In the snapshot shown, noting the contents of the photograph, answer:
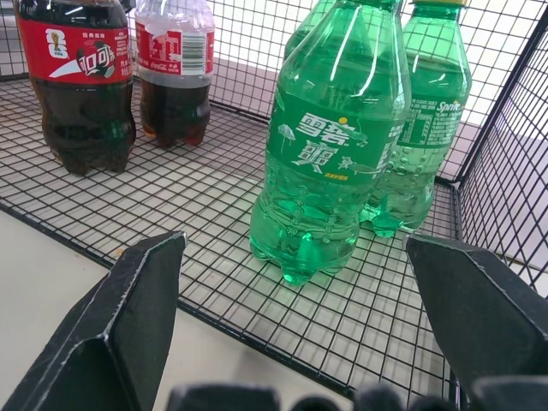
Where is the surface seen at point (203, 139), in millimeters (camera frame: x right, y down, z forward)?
(-69, -68, 357)

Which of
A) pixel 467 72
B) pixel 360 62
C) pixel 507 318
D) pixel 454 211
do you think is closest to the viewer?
pixel 507 318

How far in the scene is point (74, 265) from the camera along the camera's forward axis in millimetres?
188

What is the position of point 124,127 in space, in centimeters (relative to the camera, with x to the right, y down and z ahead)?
(-11.1, -6.0, 25.9)

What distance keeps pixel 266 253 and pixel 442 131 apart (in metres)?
0.138

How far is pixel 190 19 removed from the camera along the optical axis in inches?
10.53

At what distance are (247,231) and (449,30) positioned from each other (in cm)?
18.3

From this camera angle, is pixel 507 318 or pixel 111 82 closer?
pixel 507 318

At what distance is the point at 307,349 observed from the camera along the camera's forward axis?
0.559ft

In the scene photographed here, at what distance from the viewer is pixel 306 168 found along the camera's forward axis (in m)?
0.160

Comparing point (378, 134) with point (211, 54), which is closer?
point (378, 134)

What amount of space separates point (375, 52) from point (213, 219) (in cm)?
15.5

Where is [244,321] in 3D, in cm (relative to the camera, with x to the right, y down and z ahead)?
(-1.3, 6.2, 17.8)

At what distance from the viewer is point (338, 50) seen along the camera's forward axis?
0.465 feet

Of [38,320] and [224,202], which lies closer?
[38,320]

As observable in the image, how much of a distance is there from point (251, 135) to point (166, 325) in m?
0.321

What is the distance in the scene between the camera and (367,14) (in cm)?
13.9

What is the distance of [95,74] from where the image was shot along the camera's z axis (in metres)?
0.222

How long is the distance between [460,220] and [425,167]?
94 millimetres

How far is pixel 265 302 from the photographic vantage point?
0.616ft

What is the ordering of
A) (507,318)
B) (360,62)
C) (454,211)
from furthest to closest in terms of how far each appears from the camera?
(454,211), (360,62), (507,318)

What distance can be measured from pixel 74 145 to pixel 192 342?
166mm

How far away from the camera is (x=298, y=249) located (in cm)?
19.1
